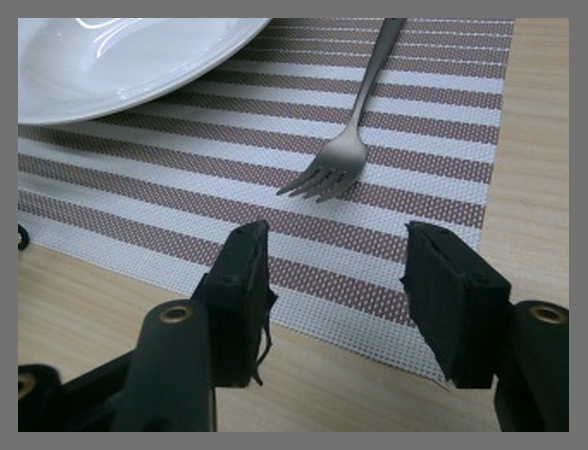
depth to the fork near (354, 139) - 177 mm
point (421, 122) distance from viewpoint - 179 mm
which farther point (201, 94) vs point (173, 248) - point (201, 94)
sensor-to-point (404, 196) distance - 158 mm
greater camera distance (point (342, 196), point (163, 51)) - point (163, 51)
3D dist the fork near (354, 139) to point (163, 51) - 154 mm
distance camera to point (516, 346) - 62 mm
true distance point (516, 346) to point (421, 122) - 138 mm
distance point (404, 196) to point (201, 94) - 140 mm
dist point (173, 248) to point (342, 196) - 78 mm
